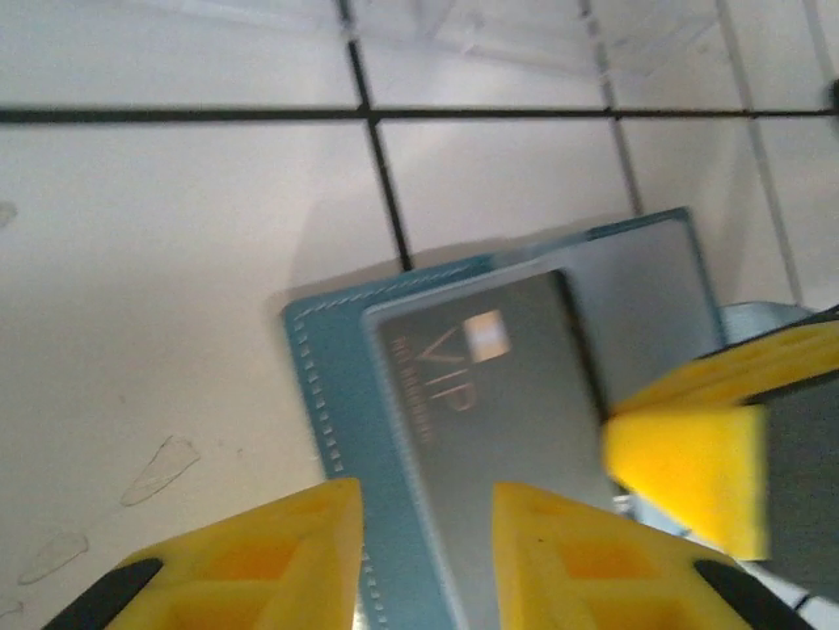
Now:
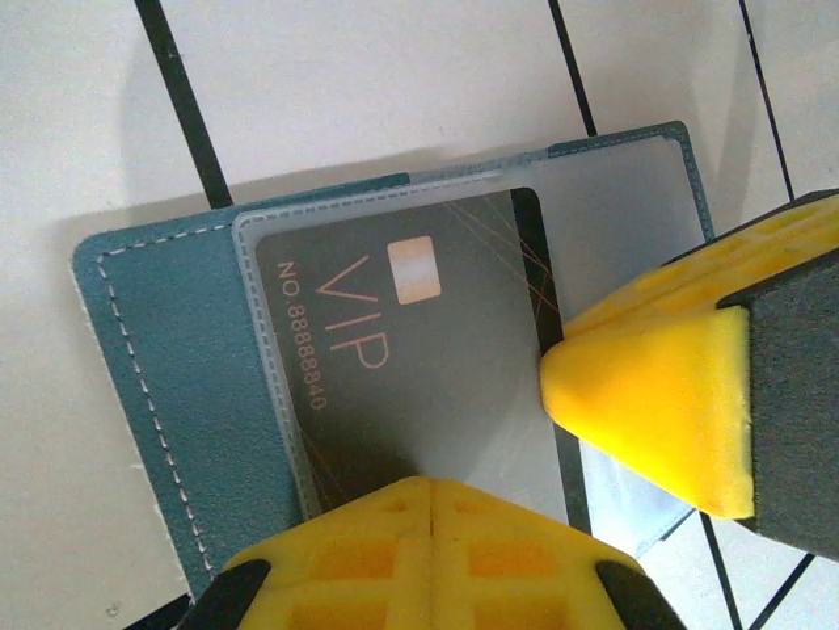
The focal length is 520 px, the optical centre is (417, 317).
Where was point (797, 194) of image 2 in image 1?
[799, 285]
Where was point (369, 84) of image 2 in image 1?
[497, 187]
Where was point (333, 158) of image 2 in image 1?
[473, 236]
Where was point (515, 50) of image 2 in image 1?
[592, 167]
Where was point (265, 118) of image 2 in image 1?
[434, 207]
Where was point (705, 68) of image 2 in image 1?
[727, 183]
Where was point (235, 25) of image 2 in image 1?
[420, 146]
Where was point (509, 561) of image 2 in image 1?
on the gripper
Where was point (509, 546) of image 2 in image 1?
on the gripper
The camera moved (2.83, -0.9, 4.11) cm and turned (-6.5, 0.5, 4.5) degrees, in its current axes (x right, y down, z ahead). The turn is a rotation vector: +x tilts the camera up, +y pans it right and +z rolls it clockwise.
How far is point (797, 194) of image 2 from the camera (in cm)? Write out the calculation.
Same point in image 1: (799, 285)
Lens distortion: small
Without the rotation = (799, 285) rotated by (6.5, -0.5, -4.5) degrees = (792, 195)
Disparity in x = 792 - 797 = -5 px, too small to triangulate
Depth by eye ≈ 19.4 cm
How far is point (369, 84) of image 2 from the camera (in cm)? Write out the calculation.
Same point in image 1: (497, 187)
Lens distortion: small
Without the rotation = (497, 187) rotated by (6.5, -0.5, -4.5) degrees = (482, 116)
Disparity in x = 482 - 369 = 113 px
Pixels from centre = 482 - 417 = 65 px
Depth = (focal length · move right - pixels from centre · move ahead) / disparity = (520 · 2.83 - 65 · 4.11) / 113 = (1471.6 - 267.15) / 113 = 1204.45 / 113 = 10.7 cm
